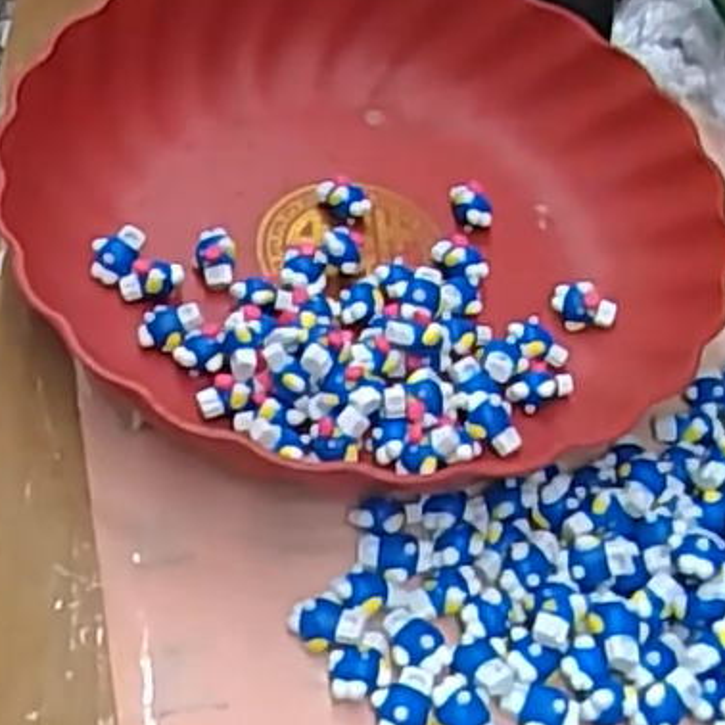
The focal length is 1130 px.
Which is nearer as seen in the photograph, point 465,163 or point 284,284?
point 284,284

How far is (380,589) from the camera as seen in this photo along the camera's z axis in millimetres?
335

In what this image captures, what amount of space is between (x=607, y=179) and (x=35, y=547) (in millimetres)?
258

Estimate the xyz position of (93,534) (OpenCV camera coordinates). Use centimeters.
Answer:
(-8.1, 5.2, 33.9)

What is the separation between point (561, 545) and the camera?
342 mm

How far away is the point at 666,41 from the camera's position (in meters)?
0.514

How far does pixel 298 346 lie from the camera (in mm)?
363

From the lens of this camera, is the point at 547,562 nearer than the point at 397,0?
Yes

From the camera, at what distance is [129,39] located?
43.2 cm

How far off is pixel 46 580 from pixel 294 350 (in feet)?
0.338

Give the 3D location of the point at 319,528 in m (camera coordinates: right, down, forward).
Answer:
(-0.014, 0.051, 0.353)

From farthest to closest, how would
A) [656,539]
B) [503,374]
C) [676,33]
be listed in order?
[676,33] > [503,374] > [656,539]

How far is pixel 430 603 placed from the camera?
33.5 centimetres

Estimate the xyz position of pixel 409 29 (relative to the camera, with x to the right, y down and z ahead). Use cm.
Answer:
(2.0, -14.1, 47.8)

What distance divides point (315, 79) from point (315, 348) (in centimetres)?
16.1

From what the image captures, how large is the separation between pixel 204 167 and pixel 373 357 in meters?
0.119

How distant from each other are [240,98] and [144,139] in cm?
5.0

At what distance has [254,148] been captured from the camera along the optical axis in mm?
451

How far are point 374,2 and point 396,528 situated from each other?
238 mm

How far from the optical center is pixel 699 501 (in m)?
0.363

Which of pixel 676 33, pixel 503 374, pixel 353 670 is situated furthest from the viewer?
pixel 676 33

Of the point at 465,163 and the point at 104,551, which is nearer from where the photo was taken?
the point at 104,551

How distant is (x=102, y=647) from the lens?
320mm
